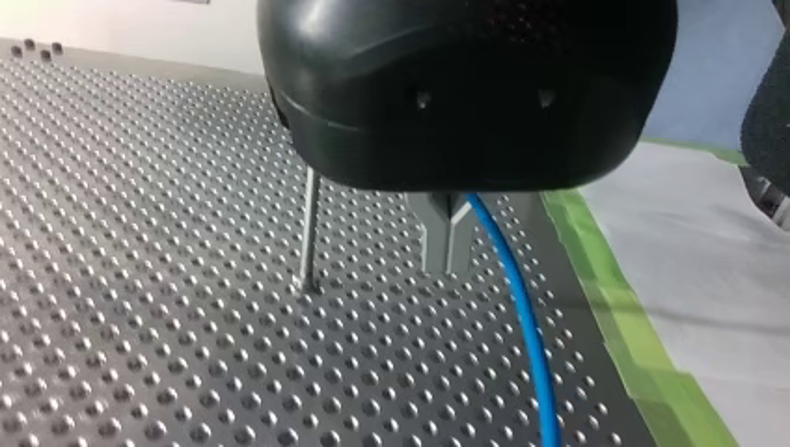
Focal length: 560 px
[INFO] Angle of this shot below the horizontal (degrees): 31 degrees
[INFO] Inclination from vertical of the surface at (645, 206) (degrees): 87 degrees
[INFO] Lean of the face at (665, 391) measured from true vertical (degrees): 89 degrees
